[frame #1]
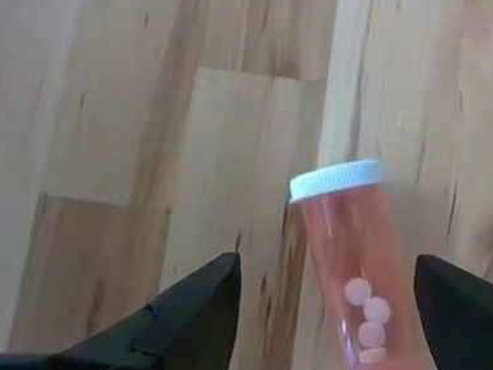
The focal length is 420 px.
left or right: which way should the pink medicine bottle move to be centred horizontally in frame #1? left
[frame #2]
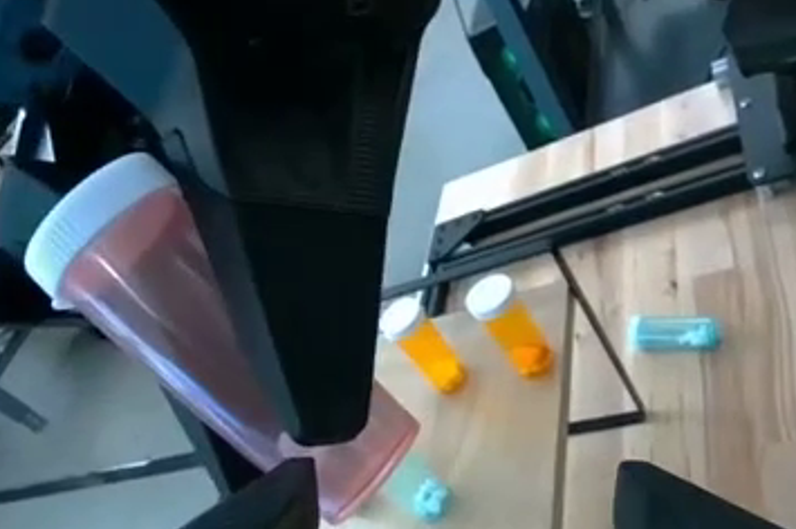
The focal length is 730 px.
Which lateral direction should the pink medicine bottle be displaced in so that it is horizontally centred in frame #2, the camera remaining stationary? right
